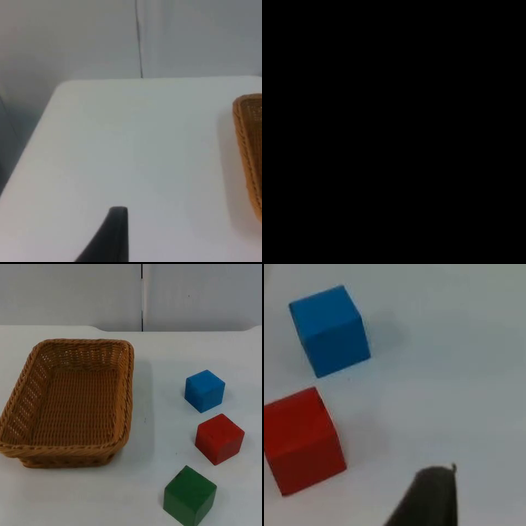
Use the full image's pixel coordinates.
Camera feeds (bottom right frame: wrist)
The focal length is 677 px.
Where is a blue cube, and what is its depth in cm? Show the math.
Pixel: (331, 329)
Edges: (317, 293), (345, 366)
Size in the image = √((345 - 317)² + (366 - 293)²) = 78 px
Physical size ≈ 6.7 cm
Depth = focal length · physical size / size in the image = 677 · 6.7 / 78 = 58.2 cm
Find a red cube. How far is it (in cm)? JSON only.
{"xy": [299, 440], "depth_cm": 47.9}
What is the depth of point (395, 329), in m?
0.63
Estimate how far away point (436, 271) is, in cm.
68.4
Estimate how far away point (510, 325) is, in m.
0.62
